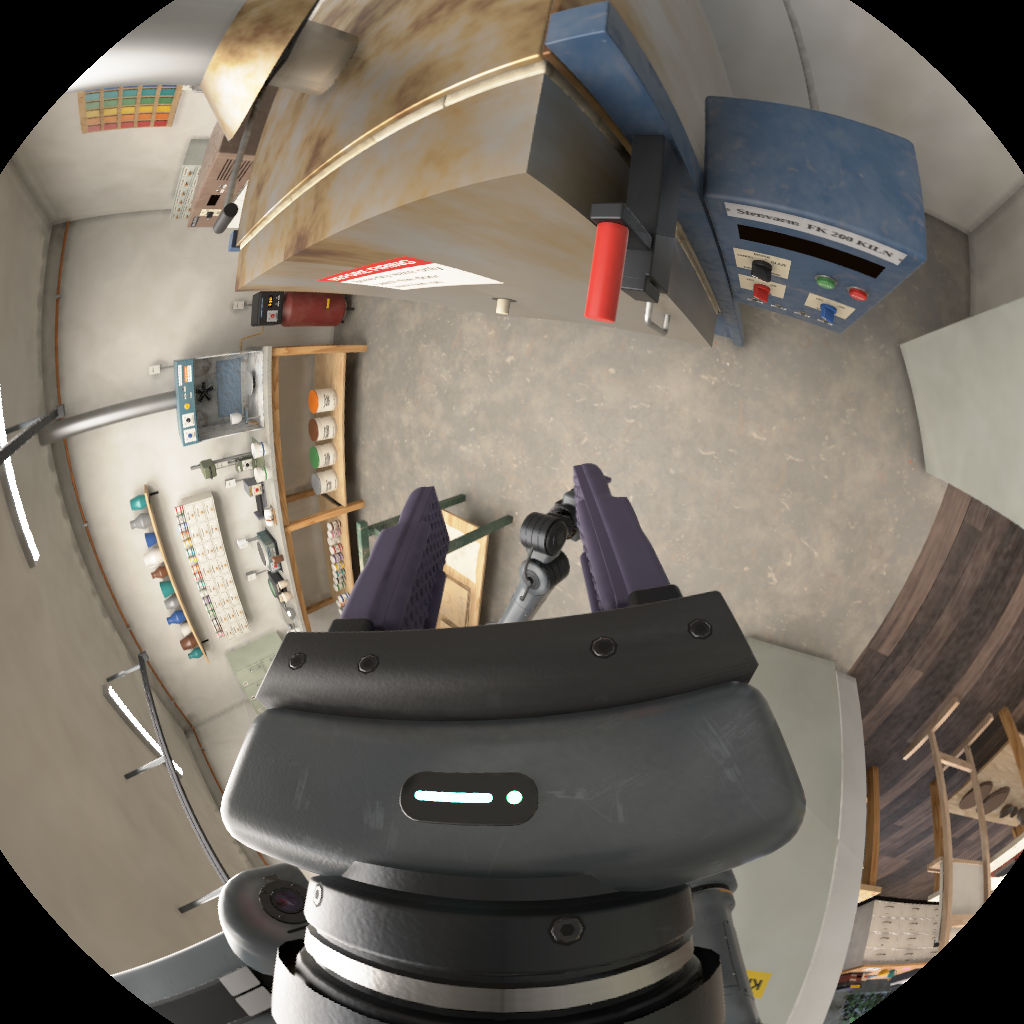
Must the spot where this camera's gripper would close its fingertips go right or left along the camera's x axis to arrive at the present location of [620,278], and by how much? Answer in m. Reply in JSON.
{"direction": "right", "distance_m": 0.074}

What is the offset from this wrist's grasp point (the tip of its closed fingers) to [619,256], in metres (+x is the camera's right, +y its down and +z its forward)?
(0.073, -0.166, 0.044)

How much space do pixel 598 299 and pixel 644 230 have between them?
82 mm

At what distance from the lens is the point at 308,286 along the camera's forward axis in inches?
24.23

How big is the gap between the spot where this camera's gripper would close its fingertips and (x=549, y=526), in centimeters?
48.4

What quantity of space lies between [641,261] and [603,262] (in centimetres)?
6.5

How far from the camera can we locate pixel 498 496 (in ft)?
7.567

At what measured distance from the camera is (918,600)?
92.9 cm

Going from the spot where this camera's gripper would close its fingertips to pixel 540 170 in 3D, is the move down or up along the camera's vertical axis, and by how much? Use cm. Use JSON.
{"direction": "up", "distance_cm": 21.8}

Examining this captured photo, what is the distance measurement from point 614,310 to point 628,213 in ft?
0.241

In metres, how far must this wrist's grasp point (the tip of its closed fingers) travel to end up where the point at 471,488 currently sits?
2.297

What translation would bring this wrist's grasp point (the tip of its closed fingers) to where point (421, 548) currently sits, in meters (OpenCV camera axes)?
(-0.027, 0.015, -0.039)

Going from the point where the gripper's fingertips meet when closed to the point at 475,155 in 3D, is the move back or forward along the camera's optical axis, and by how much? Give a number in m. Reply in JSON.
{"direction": "forward", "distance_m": 0.019}

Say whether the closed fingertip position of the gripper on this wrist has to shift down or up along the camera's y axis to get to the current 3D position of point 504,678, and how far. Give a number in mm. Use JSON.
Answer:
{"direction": "down", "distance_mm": 30}

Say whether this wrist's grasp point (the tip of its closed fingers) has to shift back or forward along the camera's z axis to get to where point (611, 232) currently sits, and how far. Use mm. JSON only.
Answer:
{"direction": "forward", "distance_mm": 36}

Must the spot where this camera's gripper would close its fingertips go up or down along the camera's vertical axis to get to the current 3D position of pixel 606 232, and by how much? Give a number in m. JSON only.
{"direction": "up", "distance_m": 0.182}

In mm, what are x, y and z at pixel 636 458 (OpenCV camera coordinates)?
(603, -259, 1709)

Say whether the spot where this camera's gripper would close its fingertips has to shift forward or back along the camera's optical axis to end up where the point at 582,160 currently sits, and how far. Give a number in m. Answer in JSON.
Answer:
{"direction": "forward", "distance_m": 0.035}

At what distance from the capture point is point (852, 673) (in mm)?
1193

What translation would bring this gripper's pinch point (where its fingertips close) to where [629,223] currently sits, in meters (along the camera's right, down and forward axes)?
(0.081, -0.192, 0.034)
